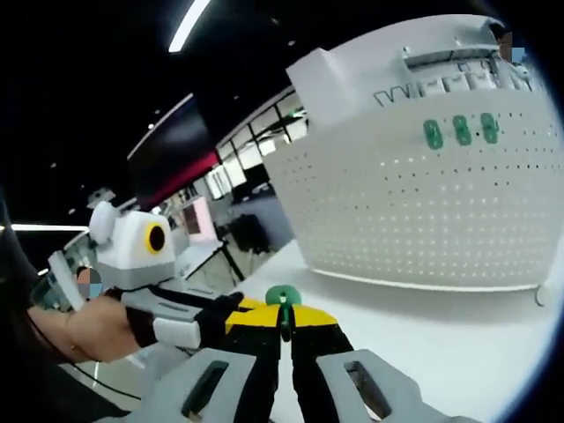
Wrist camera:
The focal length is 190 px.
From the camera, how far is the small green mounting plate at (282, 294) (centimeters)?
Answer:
12.5 centimeters or so.
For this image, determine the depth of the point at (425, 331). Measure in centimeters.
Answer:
Somewhere near 22.1 centimeters.
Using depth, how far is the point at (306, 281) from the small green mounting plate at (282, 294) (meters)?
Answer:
I get 0.432 meters.
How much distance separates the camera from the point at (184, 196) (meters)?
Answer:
Around 3.643 meters.
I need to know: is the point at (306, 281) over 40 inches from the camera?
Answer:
no
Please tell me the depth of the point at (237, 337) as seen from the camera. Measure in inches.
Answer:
That's 2.6 inches.
